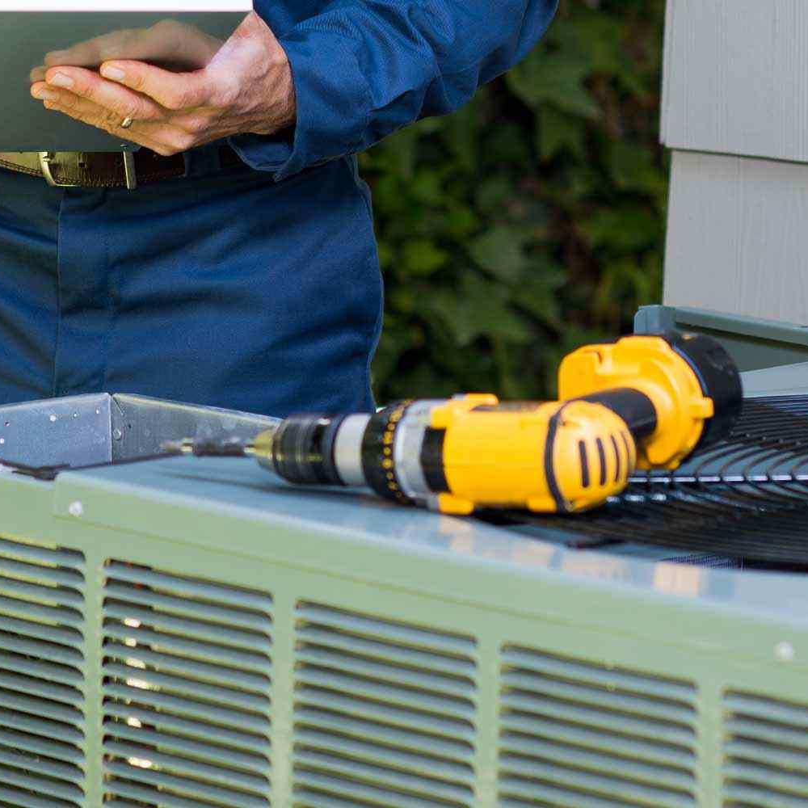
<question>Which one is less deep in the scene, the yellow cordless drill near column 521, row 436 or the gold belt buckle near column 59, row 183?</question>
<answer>The yellow cordless drill</answer>
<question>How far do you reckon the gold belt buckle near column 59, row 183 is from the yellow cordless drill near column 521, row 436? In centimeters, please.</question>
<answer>Approximately 64.8cm</answer>
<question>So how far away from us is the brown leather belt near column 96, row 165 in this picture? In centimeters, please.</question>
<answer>Approximately 203.6cm</answer>
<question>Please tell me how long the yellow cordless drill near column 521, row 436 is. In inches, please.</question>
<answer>Approximately 11.9in</answer>
